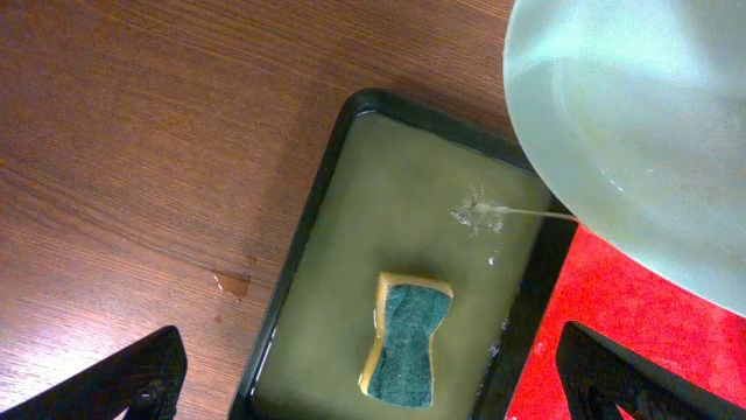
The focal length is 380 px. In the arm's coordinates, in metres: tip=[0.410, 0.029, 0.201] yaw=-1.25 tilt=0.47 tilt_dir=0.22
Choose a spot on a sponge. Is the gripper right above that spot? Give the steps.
Sponge: pixel (413, 299)
Where the gripper would land: (360, 255)
Error right in the picture ~ 0.039 m
Error up in the picture ~ -0.029 m
Picture right, in the arm's axes = (cos(yaw), sin(yaw)) = (cos(-1.25), sin(-1.25)) = (0.315, -0.949)
Picture up, in the arm's axes = (-sin(yaw), cos(yaw)) = (0.949, 0.315)
Move = error right * picture right + error up * picture up = 0.039 * (0.315, -0.949) + (-0.029) * (0.949, 0.315) = (-0.015, -0.046) m
Goal = tip + move = (0.410, 0.029) + (-0.015, -0.046) = (0.395, -0.017) m
Distance to move = sqrt((-0.015)**2 + (-0.046)**2) = 0.048 m
Lined up (within 0.02 m)? 0.048 >= 0.02, so no
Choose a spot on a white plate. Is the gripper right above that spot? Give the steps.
White plate: pixel (612, 44)
Where the gripper would land: (360, 255)
Error right in the picture ~ 0.087 m
Error up in the picture ~ 0.094 m
Picture right, in the arm's axes = (cos(yaw), sin(yaw)) = (cos(-1.25), sin(-1.25)) = (0.315, -0.949)
Picture up, in the arm's axes = (-sin(yaw), cos(yaw)) = (0.949, 0.315)
Move = error right * picture right + error up * picture up = 0.087 * (0.315, -0.949) + 0.094 * (0.949, 0.315) = (0.117, -0.053) m
Goal = tip + move = (0.410, 0.029) + (0.117, -0.053) = (0.527, -0.024) m
Distance to move = sqrt(0.117**2 + (-0.053)**2) = 0.128 m
Lined up (within 0.02 m)? 0.128 >= 0.02, so no
